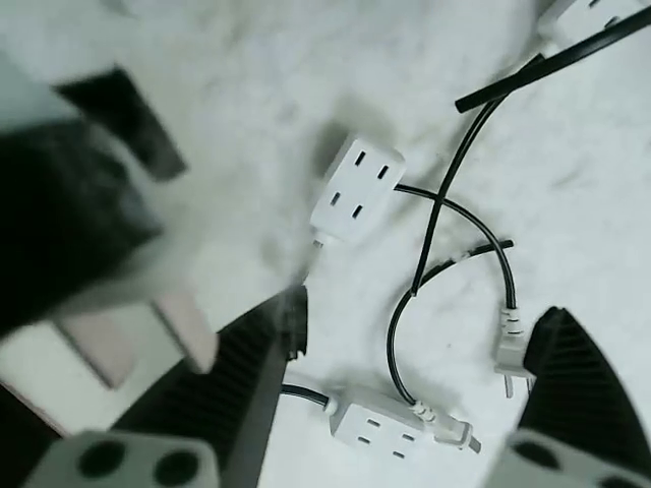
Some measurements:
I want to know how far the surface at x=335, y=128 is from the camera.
22.3 cm
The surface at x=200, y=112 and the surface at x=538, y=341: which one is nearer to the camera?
The surface at x=538, y=341
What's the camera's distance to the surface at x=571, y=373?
9.6 cm
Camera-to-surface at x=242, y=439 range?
8.6 cm
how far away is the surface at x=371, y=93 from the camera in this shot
22.0 cm
